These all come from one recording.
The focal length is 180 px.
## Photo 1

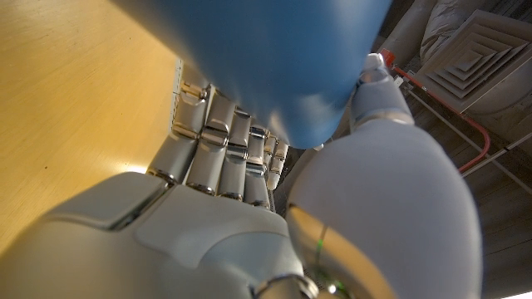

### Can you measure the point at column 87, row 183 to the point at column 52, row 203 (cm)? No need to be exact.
9 centimeters.

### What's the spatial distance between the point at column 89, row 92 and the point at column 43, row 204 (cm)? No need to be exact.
18 centimeters.

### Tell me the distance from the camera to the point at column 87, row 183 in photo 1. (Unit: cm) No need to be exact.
37 centimeters.

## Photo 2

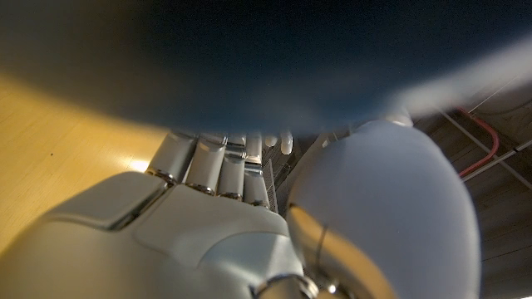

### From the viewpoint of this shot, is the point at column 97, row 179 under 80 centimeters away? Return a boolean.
True

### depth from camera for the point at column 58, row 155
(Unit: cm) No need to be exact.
27 centimeters.

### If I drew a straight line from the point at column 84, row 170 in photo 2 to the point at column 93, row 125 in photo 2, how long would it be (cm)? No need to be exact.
8 centimeters.

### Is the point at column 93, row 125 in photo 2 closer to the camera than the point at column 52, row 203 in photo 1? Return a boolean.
False

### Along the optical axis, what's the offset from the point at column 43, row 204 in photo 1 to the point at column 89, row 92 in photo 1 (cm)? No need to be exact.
5 centimeters.

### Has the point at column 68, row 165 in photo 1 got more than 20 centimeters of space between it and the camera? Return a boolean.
True

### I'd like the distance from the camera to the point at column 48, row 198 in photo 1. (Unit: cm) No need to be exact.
28 centimeters.

